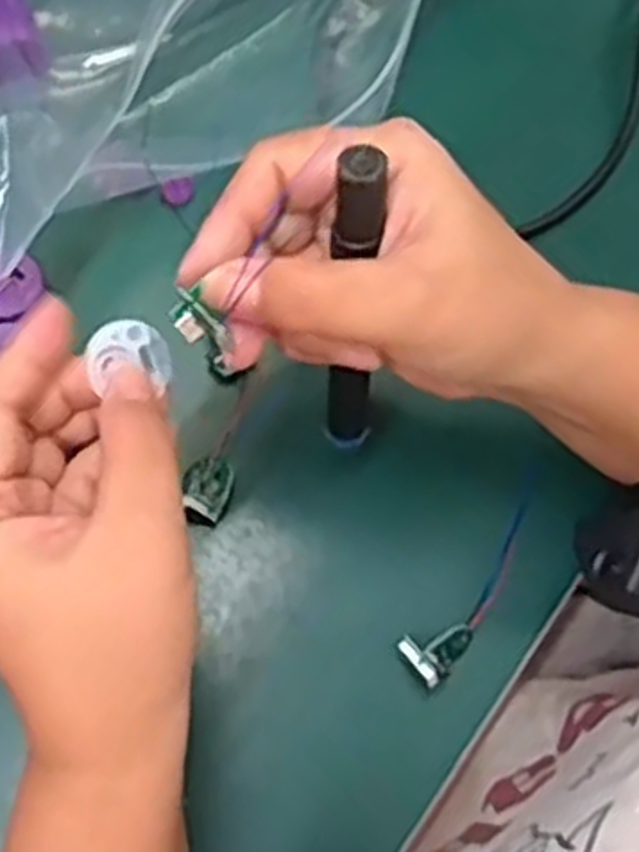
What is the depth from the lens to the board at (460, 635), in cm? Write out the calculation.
Opposite edges: (537, 470), (397, 655)
Actual size across the view ≈ 8.6 cm
Apparent size = √((537 - 397)² + (655 - 470)²) = 232 px
Focal length ≈ 1130 px
Distance from the camera = focal length × actual size / apparent size = 1130 × 8.6 / 232 = 41.9 cm
